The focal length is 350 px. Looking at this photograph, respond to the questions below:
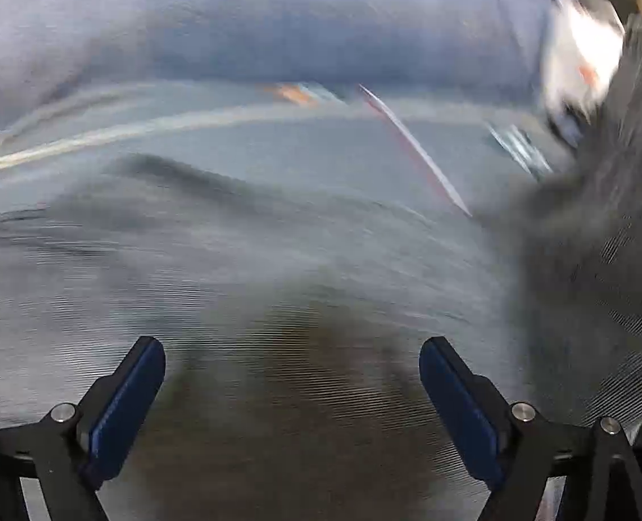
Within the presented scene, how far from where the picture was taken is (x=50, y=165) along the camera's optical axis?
9.34 inches

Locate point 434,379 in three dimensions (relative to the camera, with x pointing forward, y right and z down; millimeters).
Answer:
(101, 36, 37)

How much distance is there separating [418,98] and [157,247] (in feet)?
1.235

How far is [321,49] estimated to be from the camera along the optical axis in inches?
15.40

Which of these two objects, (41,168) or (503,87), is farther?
(503,87)

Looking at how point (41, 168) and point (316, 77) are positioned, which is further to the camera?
point (316, 77)

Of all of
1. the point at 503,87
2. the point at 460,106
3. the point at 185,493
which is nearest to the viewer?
the point at 185,493

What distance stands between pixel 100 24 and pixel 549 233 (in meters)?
0.508

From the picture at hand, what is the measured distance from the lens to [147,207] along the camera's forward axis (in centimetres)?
19.2

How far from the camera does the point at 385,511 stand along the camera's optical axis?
0.123 m

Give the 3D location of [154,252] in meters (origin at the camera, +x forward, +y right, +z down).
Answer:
(0.177, -0.092, -0.004)

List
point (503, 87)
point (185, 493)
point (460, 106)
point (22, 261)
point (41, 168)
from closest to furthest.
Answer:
point (185, 493) < point (22, 261) < point (41, 168) < point (460, 106) < point (503, 87)

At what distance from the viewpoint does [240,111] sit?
323 millimetres

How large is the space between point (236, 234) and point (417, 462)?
0.519ft

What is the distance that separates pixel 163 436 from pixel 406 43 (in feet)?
1.689

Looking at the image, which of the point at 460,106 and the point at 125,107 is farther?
the point at 460,106

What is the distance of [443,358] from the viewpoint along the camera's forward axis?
0.098 m

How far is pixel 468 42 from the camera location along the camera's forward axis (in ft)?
1.417

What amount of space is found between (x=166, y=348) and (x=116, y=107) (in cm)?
30.4

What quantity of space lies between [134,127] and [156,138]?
3.9cm

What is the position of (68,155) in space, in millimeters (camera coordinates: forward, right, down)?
(248, -231, -96)

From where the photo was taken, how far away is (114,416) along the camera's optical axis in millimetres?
69

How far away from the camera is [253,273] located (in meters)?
0.188
